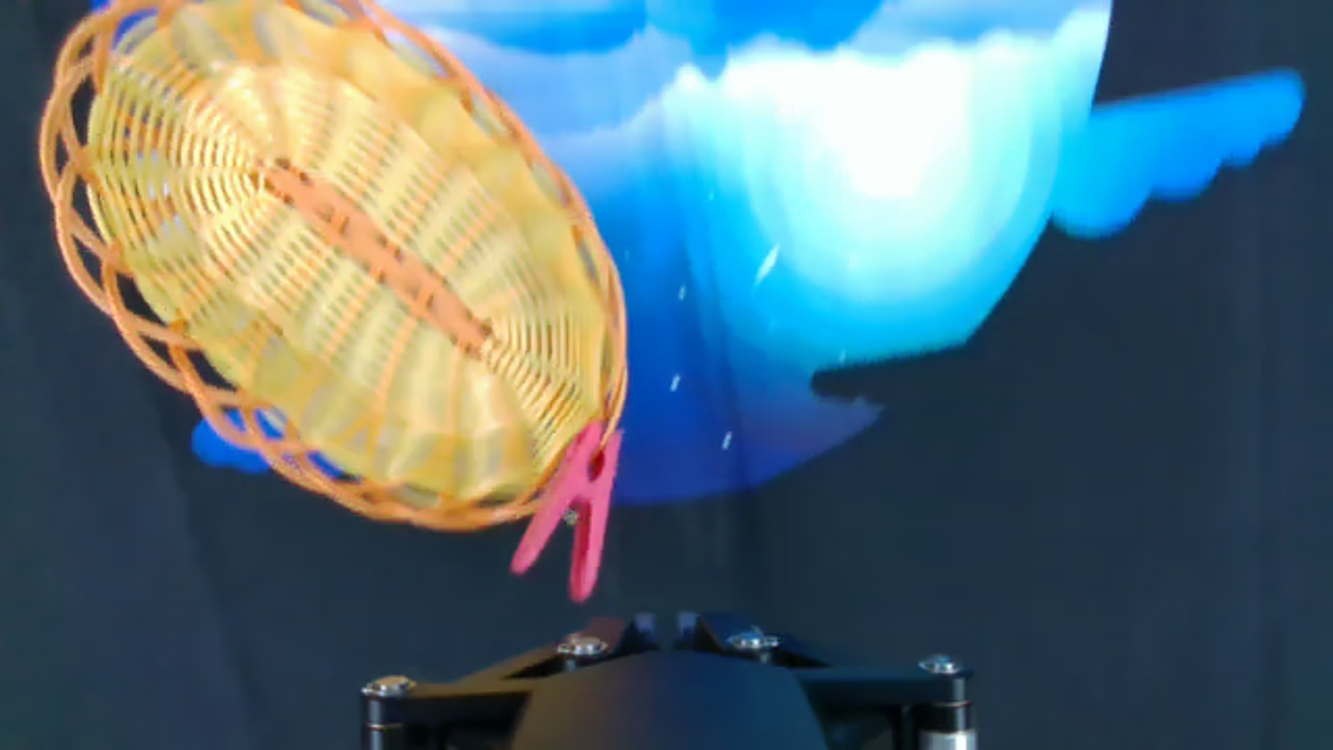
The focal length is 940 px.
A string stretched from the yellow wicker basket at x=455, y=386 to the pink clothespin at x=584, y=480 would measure 63 mm.
